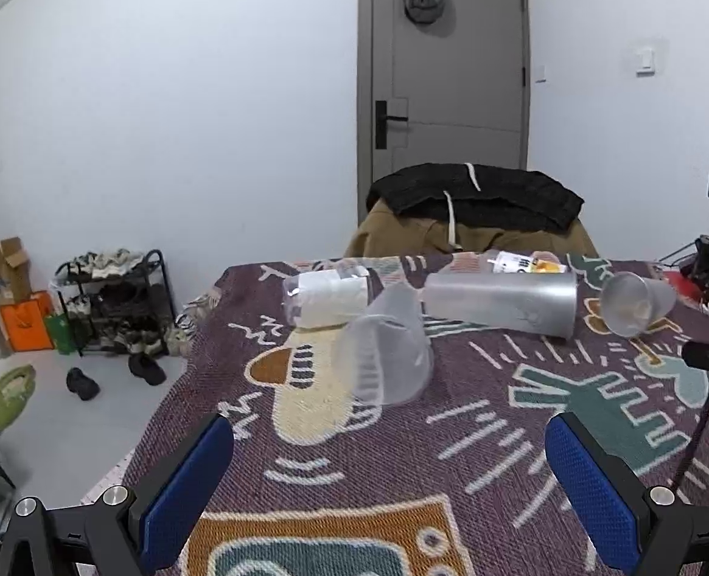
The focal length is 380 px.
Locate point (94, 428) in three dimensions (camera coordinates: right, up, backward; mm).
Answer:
(-1120, -571, -1228)

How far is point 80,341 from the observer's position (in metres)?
1.706

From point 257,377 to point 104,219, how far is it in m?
1.856

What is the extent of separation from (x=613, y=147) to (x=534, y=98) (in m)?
0.662

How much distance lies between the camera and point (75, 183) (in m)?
1.560

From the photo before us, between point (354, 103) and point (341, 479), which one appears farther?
point (354, 103)

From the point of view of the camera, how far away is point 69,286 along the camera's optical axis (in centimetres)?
158.8

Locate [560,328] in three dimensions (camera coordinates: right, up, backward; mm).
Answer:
(236, -46, -384)

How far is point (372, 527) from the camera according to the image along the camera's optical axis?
0.208 metres

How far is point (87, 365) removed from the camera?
1.640 m

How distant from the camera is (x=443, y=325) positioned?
0.456 meters

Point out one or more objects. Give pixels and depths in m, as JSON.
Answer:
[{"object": "shoe rack", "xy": [110, 303], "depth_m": 1.615}, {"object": "long cup", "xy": [502, 303], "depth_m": 0.416}, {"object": "patterned purple cloth", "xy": [395, 467], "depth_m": 0.258}, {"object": "short cup", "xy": [636, 303], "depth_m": 0.382}]

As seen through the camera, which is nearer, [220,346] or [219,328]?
[220,346]

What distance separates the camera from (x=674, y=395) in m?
0.282

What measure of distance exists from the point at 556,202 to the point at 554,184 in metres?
0.059

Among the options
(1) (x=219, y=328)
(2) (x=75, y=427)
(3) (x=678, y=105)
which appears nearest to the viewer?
(1) (x=219, y=328)

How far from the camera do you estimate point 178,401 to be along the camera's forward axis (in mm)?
285

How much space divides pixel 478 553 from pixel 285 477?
0.148 metres
